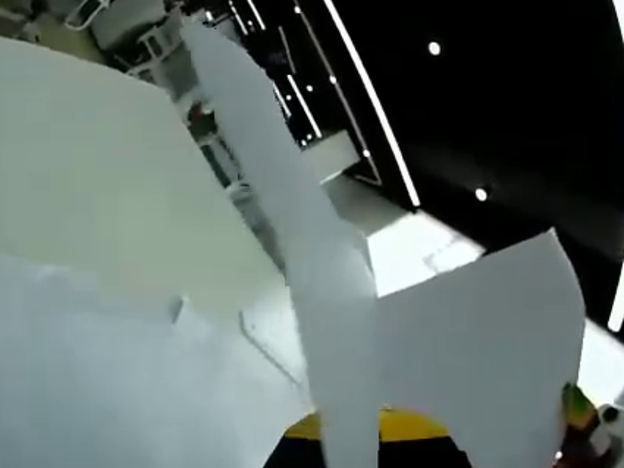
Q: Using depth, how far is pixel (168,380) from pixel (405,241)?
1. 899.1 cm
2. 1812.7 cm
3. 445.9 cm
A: 3
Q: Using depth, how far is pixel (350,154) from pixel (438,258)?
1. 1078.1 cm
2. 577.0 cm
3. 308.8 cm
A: 3
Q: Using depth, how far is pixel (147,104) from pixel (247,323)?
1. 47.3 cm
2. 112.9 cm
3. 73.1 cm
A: 1
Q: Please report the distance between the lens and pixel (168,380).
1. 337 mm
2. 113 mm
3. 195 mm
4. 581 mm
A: 3
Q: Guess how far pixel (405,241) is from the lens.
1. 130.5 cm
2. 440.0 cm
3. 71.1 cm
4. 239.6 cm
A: 2
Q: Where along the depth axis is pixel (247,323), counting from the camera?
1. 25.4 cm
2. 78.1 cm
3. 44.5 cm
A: 3
